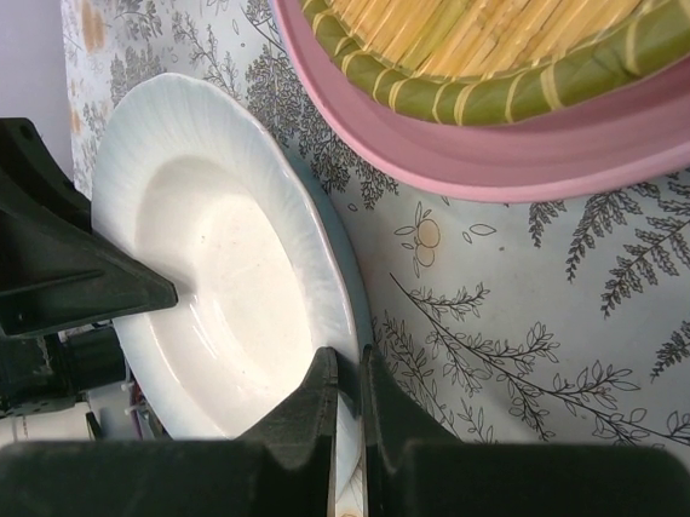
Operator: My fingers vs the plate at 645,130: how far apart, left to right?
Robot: About 1.8 inches to the right.
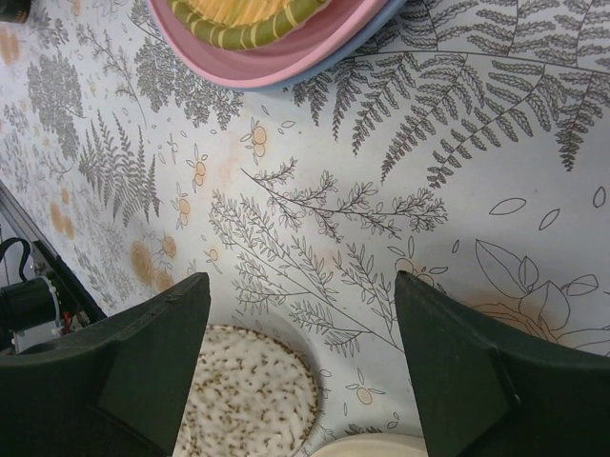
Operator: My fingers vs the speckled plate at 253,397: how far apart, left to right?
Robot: About 1.2 inches to the left.
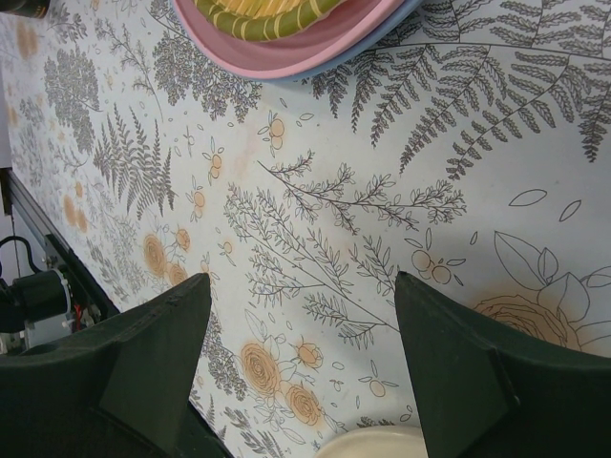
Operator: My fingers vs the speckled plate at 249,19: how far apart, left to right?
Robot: About 0.9 inches to the left.
